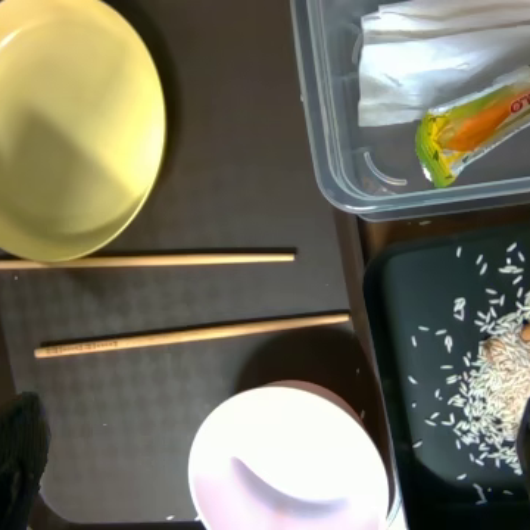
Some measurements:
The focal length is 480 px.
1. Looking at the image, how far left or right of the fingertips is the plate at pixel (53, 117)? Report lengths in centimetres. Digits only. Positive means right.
-16.4
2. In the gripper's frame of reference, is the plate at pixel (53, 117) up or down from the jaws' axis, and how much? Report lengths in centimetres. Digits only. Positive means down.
-2.4
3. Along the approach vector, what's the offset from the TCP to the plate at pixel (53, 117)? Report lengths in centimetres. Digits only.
28.5
